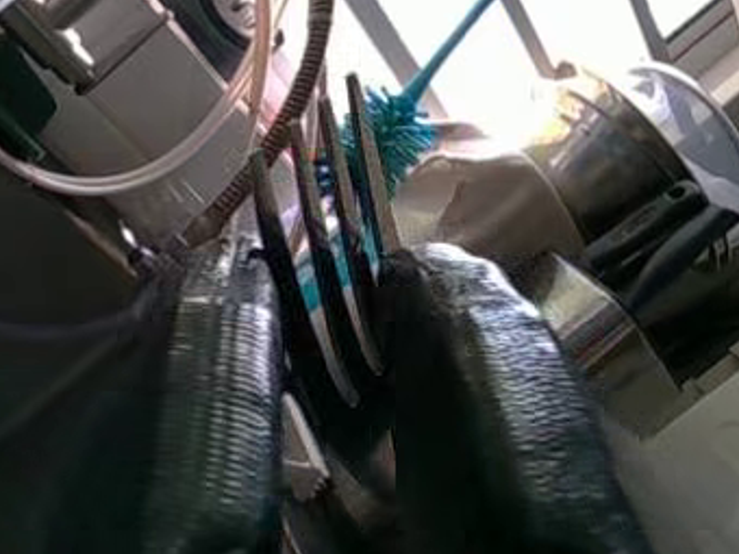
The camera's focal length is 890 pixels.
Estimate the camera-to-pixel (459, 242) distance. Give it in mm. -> roughly 637 mm
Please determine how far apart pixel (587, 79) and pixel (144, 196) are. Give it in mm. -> roughly 349 mm
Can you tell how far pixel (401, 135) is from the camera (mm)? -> roughly 555 mm
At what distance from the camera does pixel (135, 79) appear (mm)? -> roughly 569 mm
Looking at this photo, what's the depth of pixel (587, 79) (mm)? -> roughly 688 mm
